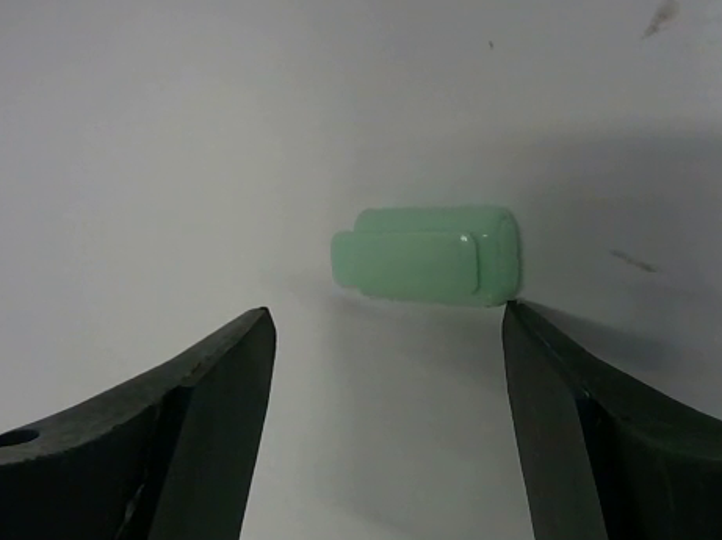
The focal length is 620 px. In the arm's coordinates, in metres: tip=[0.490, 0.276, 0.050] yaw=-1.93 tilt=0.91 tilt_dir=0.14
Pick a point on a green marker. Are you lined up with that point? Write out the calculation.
Green marker: at (450, 257)
Going straight down, the gripper lands at: (424, 306)
Error right in the picture ≈ 0.015 m
Error up in the picture ≈ 0.015 m
Picture right, in the arm's axes = (cos(yaw), sin(yaw)) = (cos(-1.93), sin(-1.93)) = (-0.352, -0.936)
Picture up, in the arm's axes = (-sin(yaw), cos(yaw)) = (0.936, -0.352)
Move = error right * picture right + error up * picture up = 0.015 * (-0.352, -0.936) + 0.015 * (0.936, -0.352) = (0.009, -0.019) m
New position = tip + move = (0.490, 0.276) + (0.009, -0.019) = (0.499, 0.257) m
Distance to move = sqrt(0.009^2 + (-0.019)^2) = 0.021 m
Lined up (within 0.02 m)? 0.021 >= 0.02, so no
